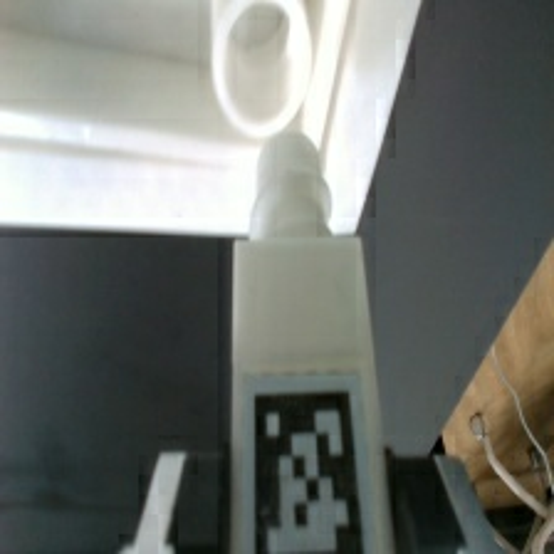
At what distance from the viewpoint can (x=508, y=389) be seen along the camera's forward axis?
1923 mm

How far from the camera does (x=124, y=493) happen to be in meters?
0.301

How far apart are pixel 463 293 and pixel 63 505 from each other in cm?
29.9

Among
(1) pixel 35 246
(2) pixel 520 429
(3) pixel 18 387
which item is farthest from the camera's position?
(2) pixel 520 429

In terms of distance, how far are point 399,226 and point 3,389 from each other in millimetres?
229

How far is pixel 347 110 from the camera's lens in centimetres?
13.6

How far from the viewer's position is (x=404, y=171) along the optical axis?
0.191m

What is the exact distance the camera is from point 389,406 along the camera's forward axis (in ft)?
0.971

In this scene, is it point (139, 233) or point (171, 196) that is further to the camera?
point (139, 233)

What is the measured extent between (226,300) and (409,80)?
0.112m

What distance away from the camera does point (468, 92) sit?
175 millimetres

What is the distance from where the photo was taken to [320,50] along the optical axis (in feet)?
0.425

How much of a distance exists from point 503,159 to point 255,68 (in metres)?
0.133

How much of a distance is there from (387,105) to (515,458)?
2642mm

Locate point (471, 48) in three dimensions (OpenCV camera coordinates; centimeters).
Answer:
(8.0, -5.3, 16.5)

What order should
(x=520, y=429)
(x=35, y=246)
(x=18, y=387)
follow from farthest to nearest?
(x=520, y=429) → (x=18, y=387) → (x=35, y=246)

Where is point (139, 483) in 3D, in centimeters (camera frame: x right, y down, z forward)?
(-10.7, 9.0, 29.7)

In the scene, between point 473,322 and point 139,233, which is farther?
point 473,322

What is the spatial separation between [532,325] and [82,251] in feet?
6.351

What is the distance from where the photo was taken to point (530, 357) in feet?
5.981

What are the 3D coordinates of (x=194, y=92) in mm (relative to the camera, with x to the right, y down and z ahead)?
(-34, -40, 153)

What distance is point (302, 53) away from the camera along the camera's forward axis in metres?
0.131

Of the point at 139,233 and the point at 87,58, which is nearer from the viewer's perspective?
the point at 87,58
